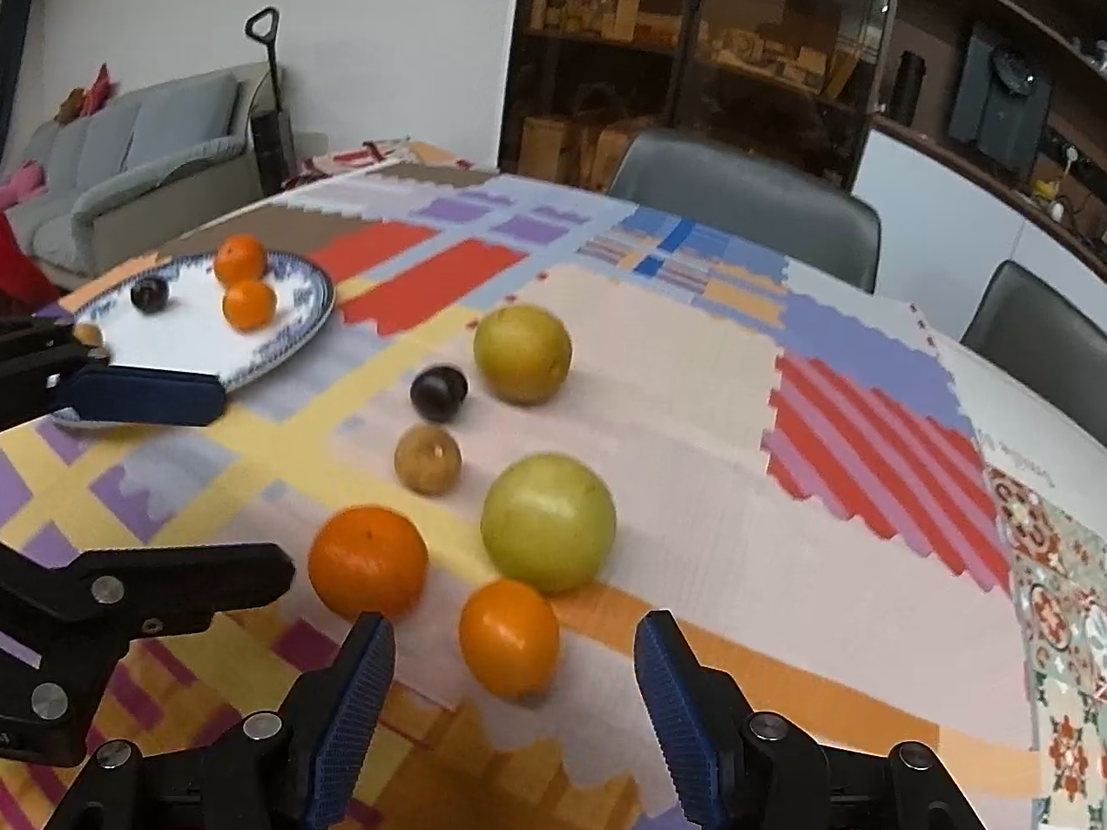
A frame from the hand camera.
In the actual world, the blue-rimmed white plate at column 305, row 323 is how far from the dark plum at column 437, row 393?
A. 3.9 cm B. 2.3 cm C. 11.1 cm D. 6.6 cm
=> C
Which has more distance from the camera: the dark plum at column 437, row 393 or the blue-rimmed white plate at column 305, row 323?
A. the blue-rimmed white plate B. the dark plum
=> A
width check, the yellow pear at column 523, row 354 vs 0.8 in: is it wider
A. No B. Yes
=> B
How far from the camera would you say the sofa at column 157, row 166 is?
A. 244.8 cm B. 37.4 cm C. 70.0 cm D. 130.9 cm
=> D
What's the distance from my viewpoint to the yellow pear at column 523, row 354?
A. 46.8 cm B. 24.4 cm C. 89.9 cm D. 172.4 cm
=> B
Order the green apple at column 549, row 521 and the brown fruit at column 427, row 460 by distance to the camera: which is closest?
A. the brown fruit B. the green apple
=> B
